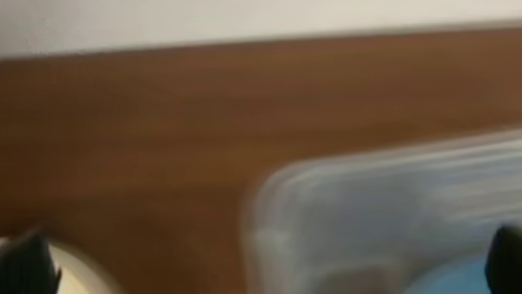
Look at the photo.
How far must I push the gripper forward so the fingertips line up with the container at (x=355, y=250)?
1: 0.100 metres
2: 0.163 metres
Answer: 2
How far apart sideways are the gripper tips and the container at (x=355, y=250), and in what direction?
1: left 0.054 metres
2: right 0.054 metres
Answer: 2
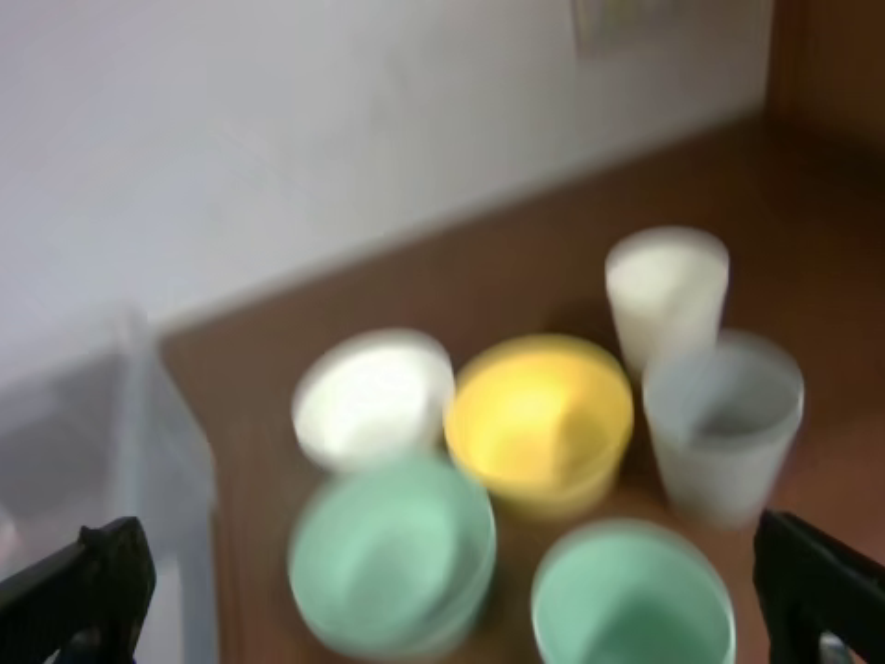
How far must I push the gripper forward so the fingertips line up with the bowl at (x=542, y=408)?
1: 0.138 metres
2: 0.298 metres
3: 0.064 metres
4: 0.030 metres
Answer: 2
How far apart sideways are the gripper tips and the bowl at (x=542, y=408), and in what direction?
1: left 0.074 metres
2: right 0.074 metres
Answer: 2
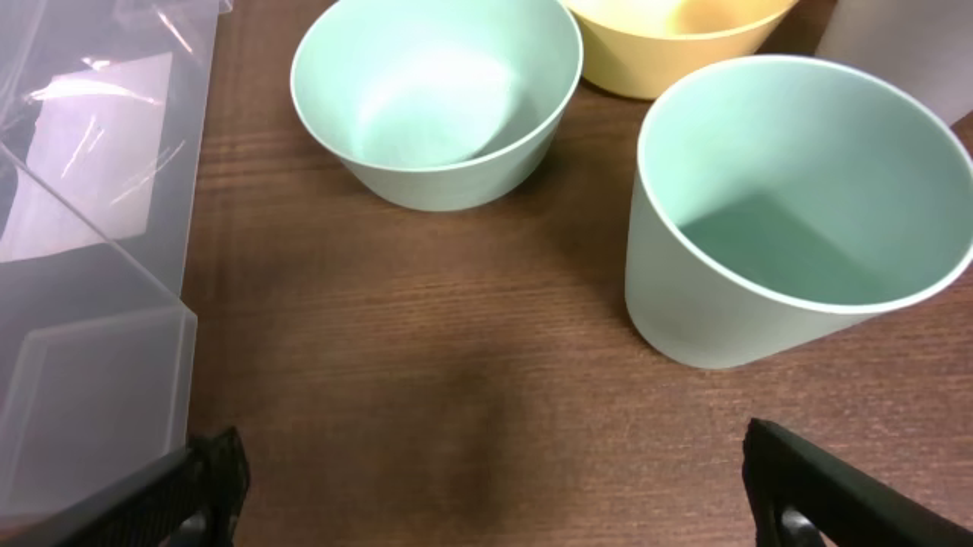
How far must I push the gripper forward so the fingertips line up with the green cup at (x=801, y=225)?
1: 0.086 metres
2: 0.028 metres
3: 0.151 metres
4: 0.049 metres
Answer: 1
How far apart sideways are the gripper tips and the green cup at (x=801, y=225), and in what direction?
1: left 0.108 metres
2: right 0.108 metres
Answer: 2
